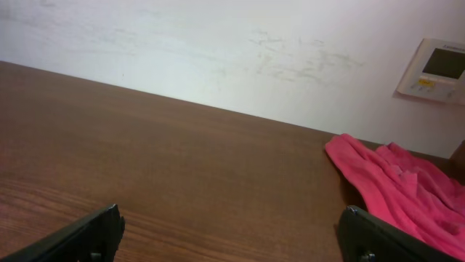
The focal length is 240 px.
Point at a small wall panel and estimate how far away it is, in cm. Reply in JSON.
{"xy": [436, 69], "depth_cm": 51.7}
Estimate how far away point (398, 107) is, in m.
0.57
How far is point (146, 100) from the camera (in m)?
0.59
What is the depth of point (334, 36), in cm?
51.9
